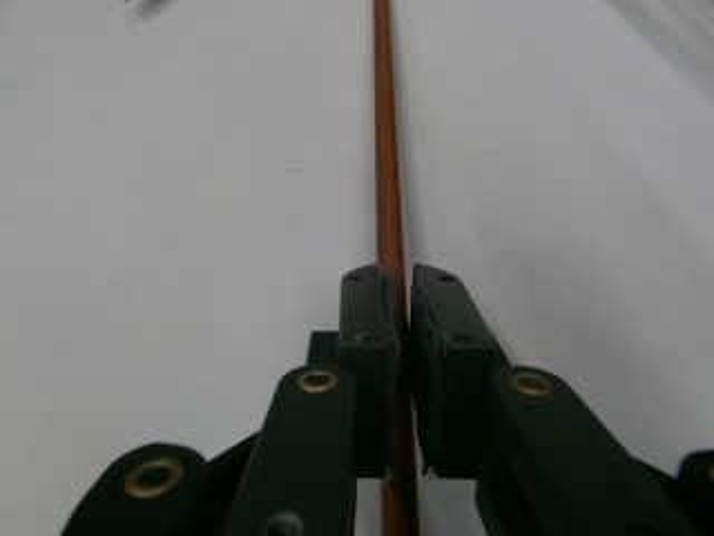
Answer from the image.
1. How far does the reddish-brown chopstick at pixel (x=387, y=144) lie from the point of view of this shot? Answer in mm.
142 mm
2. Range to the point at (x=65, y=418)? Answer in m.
0.117 m
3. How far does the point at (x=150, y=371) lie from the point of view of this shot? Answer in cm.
12.0 cm
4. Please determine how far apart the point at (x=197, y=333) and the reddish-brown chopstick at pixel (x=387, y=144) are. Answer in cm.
7.5 cm
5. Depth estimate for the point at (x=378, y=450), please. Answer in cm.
7.3 cm
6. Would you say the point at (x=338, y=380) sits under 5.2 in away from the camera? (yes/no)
yes
